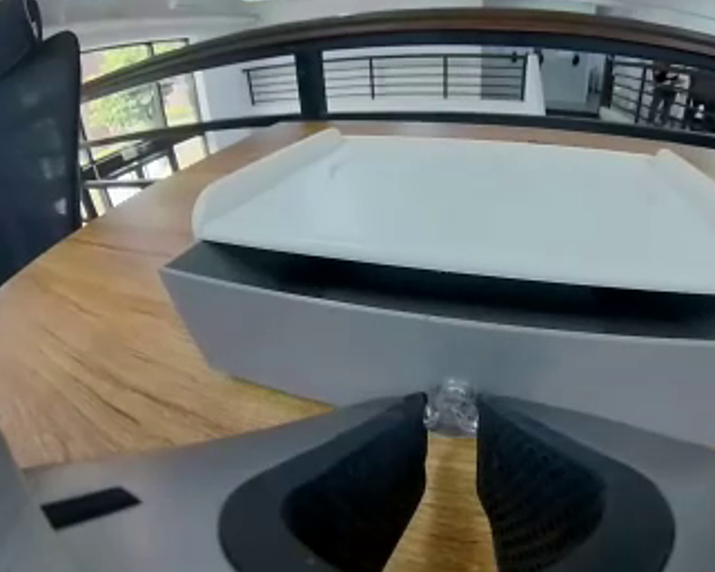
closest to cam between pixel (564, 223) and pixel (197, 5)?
Pixel (564, 223)

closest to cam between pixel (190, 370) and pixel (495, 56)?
Pixel (190, 370)

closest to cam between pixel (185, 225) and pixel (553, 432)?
Pixel (553, 432)

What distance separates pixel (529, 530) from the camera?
Approximately 73 millimetres

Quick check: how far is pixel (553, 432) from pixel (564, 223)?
Approximately 85 millimetres

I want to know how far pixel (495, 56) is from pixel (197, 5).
Approximately 4930 millimetres

